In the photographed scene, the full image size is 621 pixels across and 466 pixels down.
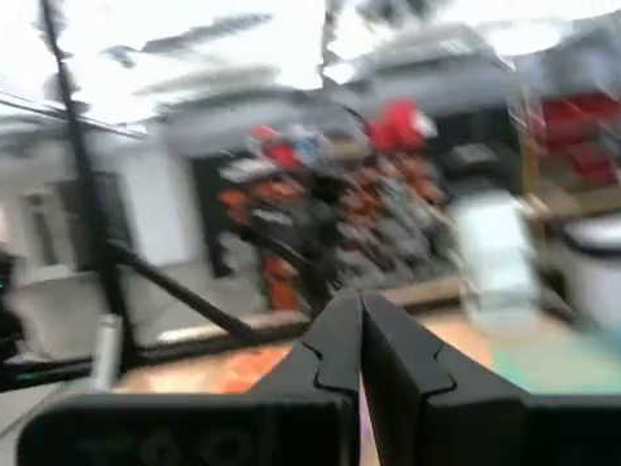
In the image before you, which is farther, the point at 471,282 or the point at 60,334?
the point at 60,334

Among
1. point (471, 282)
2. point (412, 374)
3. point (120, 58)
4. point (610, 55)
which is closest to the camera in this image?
point (412, 374)

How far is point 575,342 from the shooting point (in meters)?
0.566

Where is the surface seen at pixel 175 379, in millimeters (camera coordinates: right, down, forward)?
(-221, 241, 687)

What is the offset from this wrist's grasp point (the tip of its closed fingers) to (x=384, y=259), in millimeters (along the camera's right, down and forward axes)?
(450, 145, 2496)

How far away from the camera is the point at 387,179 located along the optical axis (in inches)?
101.70

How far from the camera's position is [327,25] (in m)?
3.586

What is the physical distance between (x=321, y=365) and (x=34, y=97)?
4.194 meters

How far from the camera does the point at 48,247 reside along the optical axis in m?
4.168

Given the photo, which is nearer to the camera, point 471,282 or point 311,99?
point 471,282

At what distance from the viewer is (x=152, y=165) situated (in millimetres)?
4163

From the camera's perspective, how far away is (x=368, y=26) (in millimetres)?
3573

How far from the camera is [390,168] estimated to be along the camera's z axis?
2.582 m

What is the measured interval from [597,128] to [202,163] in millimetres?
3370

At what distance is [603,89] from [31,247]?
528.5 cm

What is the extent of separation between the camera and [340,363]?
6.7cm

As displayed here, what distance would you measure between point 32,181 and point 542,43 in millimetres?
4649

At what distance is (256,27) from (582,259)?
3.045 metres

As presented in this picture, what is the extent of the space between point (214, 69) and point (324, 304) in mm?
3635

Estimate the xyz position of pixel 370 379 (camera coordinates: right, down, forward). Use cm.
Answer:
(1.3, 3.1, 8.7)

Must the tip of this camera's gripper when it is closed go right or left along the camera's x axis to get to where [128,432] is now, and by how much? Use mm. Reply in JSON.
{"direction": "left", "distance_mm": 27}

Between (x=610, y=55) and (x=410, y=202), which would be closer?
(x=410, y=202)

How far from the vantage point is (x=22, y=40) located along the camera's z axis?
3181mm

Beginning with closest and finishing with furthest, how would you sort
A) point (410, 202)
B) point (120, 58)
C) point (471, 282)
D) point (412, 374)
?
point (412, 374)
point (471, 282)
point (410, 202)
point (120, 58)

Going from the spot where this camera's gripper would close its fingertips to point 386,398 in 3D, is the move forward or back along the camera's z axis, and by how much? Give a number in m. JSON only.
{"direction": "back", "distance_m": 0.032}

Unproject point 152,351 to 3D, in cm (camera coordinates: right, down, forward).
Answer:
(-30.3, 22.6, 80.2)

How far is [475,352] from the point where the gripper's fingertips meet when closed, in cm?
54.6
